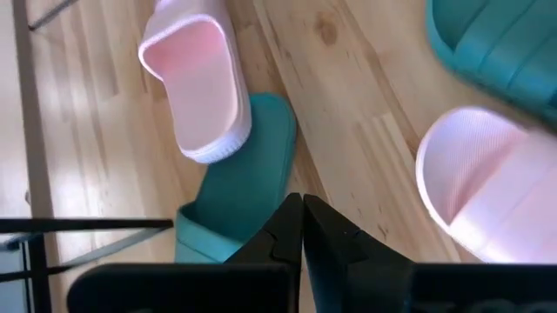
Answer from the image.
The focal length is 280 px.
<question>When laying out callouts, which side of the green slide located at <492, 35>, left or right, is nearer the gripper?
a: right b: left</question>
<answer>b</answer>
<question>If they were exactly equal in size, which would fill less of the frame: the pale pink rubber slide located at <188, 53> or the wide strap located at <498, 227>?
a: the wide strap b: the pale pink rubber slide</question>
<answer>b</answer>
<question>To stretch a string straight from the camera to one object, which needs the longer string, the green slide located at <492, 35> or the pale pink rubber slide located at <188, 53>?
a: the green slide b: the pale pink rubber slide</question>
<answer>b</answer>
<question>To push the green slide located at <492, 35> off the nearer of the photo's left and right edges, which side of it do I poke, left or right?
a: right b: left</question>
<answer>b</answer>
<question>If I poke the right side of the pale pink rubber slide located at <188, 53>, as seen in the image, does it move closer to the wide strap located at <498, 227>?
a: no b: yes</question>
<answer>a</answer>
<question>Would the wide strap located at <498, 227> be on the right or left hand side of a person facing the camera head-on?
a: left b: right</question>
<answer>a</answer>
